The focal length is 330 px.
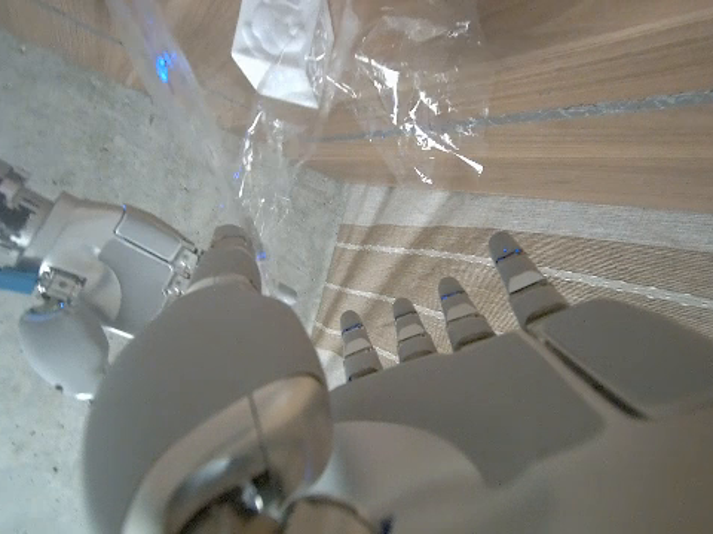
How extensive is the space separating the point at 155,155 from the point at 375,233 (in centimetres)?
46.8

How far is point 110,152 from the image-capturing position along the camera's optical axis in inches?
23.35

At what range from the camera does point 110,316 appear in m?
0.231

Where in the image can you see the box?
(280,46)

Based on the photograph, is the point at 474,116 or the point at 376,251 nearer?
the point at 474,116

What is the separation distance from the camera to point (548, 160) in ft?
1.240

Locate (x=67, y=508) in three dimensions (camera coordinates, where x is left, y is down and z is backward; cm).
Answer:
(61.4, 47.1, -65.9)

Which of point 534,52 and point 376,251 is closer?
point 534,52

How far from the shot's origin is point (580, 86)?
0.246 metres

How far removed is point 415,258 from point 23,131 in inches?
27.52

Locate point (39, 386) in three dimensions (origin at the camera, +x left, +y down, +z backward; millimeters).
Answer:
(600, 208, -595)

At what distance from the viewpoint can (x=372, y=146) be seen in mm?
518

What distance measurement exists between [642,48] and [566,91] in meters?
0.057

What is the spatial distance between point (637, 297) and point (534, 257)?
0.130 m

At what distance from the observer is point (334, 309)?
32.38 inches

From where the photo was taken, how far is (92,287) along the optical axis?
0.740 feet

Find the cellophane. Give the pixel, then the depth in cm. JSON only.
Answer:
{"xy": [413, 89], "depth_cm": 32.0}

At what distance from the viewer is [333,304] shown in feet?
2.723

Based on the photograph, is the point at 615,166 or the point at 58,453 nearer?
the point at 615,166
